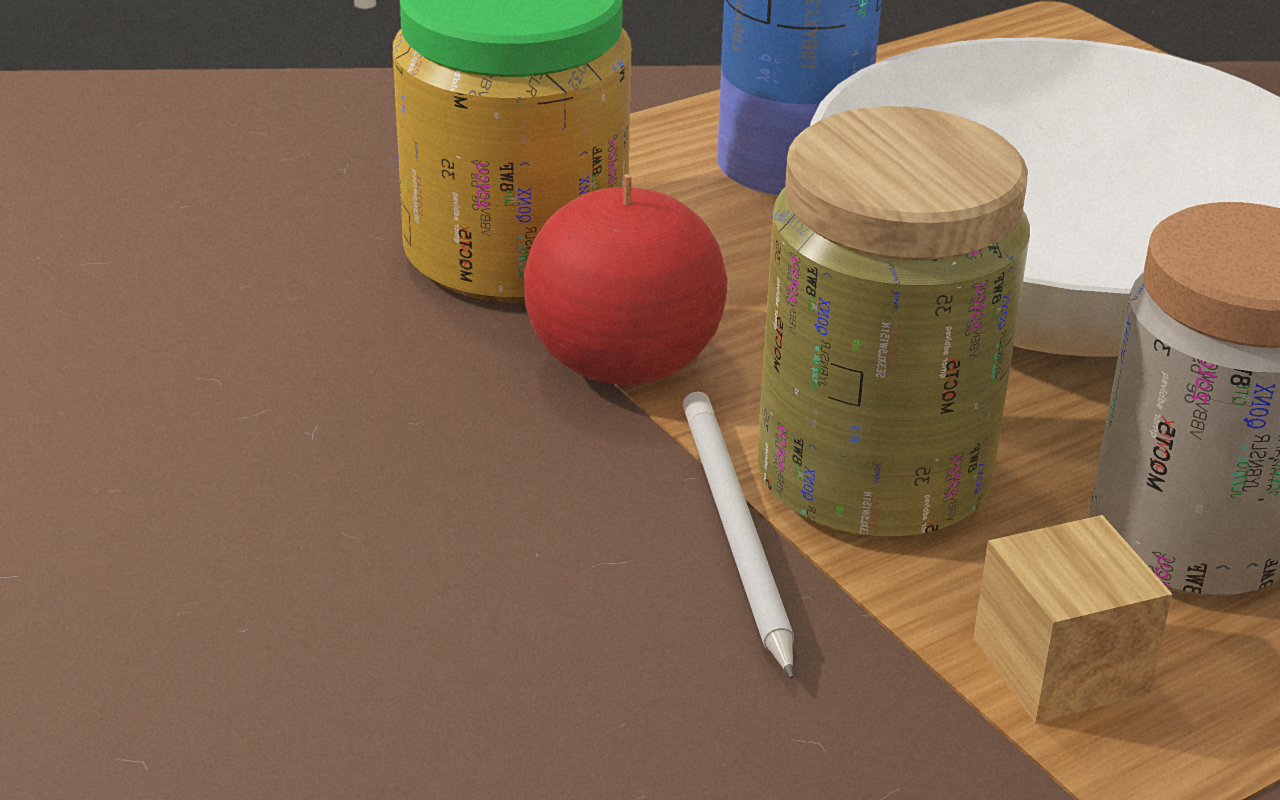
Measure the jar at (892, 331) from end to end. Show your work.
Physical size ≈ 12.9 cm
Edge pixels: (877, 538), (910, 107)
Size in the image = √((910 - 877)² + (538 - 107)²) = 432 px
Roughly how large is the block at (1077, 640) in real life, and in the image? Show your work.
Physical size ≈ 5.1 cm
Edge pixels: (1052, 526), (1092, 707)
Size in the image = √((1092 - 1052)² + (707 - 526)²) = 185 px
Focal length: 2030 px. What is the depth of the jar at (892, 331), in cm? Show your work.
Depth = focal length × physical size / size in the image = 2030 × 12.9 / 432 = 60.6 cm
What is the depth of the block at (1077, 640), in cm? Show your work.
Depth = focal length × physical size / size in the image = 2030 × 5.1 / 185 = 56.0 cm
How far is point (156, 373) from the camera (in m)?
0.685
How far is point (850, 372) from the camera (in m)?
0.579
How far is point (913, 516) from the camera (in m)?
0.606
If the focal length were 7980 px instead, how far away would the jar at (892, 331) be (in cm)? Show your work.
Depth = focal length × physical size / size in the image = 7980 × 12.9 / 432 = 238.3 cm
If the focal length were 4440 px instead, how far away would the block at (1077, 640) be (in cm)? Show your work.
Depth = focal length × physical size / size in the image = 4440 × 5.1 / 185 = 122.4 cm
